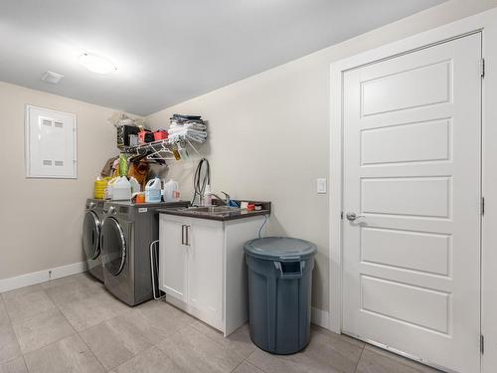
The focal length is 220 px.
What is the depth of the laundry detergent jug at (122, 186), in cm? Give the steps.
Edge pixels: (121, 176), (121, 200)
Real span ≈ 27.5 cm
Apparent span = 200 − 176 = 24 px
Distance = focal length × real span / apparent span = 220 × 27.5 / 24 = 252.1 cm
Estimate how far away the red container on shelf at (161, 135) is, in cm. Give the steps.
Edge pixels: (153, 135), (168, 135)
Real span ≈ 17.8 cm
Apparent span = 168 − 153 = 15 px
Distance = focal length × real span / apparent span = 220 × 17.8 / 15 = 261.1 cm
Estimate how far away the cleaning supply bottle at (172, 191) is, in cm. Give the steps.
Edge pixels: (171, 179), (171, 201)
Real span ≈ 24.8 cm
Apparent span = 201 − 179 = 22 px
Distance = focal length × real span / apparent span = 220 × 24.8 / 22 = 248.0 cm
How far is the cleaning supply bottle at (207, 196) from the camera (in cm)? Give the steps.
Edge pixels: (207, 184), (207, 206)
Real span ≈ 23.9 cm
Apparent span = 206 − 184 = 22 px
Distance = focal length × real span / apparent span = 220 × 23.9 / 22 = 239.0 cm
